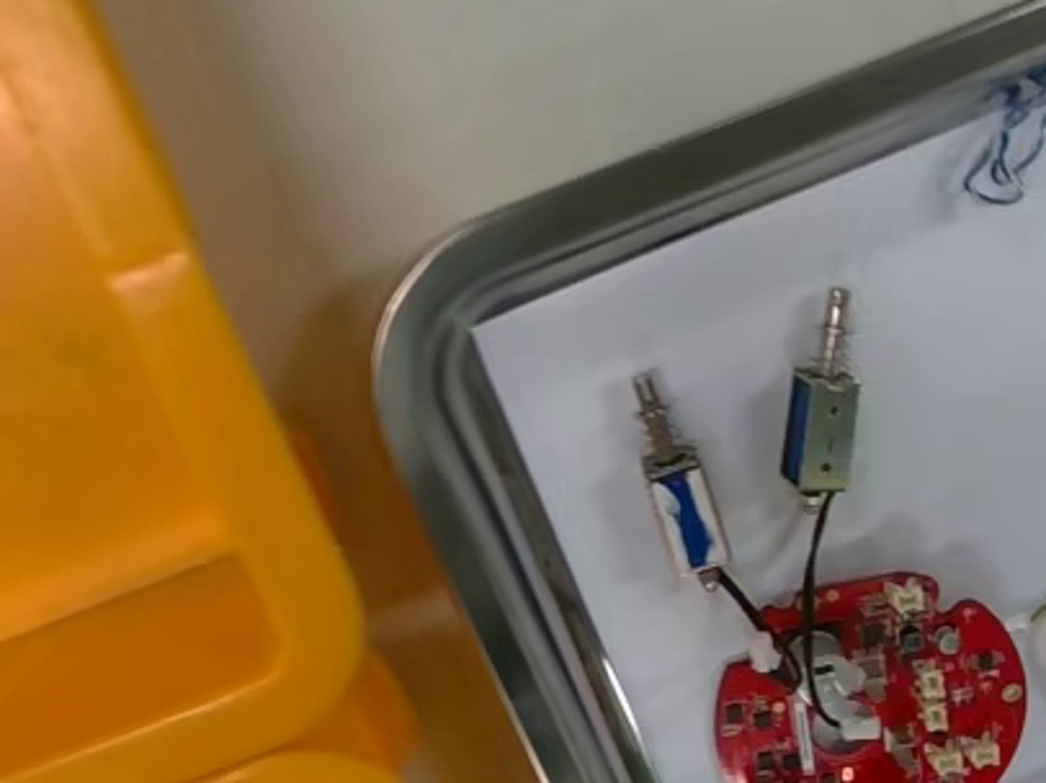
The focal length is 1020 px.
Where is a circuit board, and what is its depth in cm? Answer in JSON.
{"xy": [928, 704], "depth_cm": 28.6}
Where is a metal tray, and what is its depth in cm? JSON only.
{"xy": [436, 408], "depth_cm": 22.7}
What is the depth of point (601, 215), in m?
0.218
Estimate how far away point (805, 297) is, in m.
0.261
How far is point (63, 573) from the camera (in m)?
0.244
